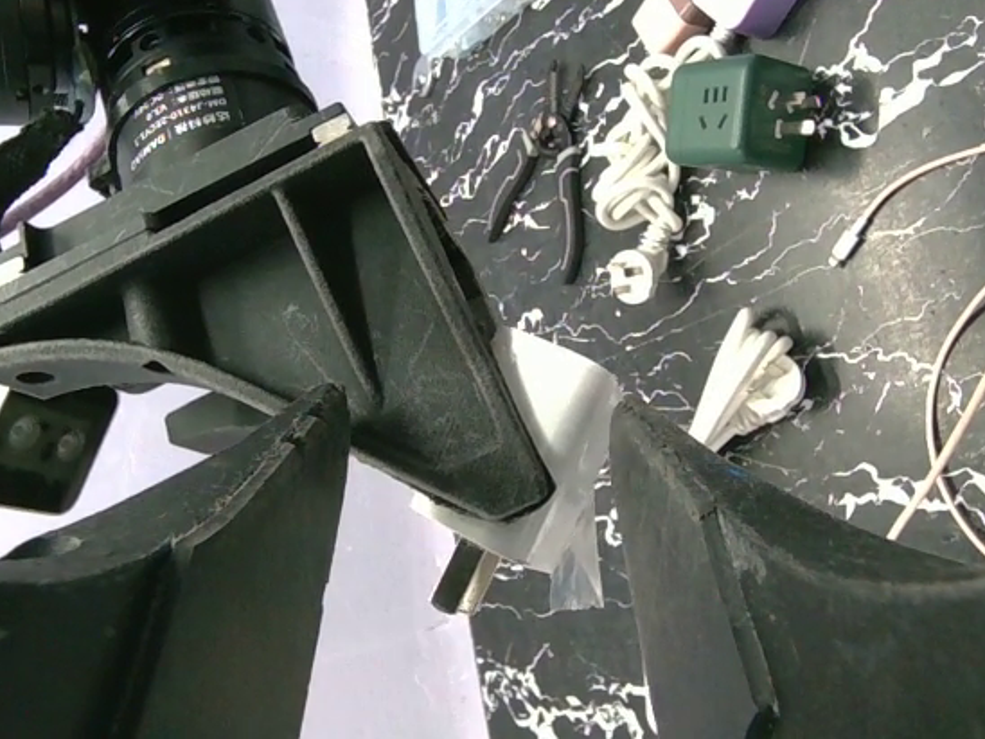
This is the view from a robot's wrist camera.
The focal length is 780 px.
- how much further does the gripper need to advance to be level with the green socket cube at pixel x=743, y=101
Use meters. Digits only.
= 0.260
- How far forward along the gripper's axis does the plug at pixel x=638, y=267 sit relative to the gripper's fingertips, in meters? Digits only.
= 0.259
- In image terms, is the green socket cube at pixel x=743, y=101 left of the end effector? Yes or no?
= no
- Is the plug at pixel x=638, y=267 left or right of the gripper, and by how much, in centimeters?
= right by 9.8
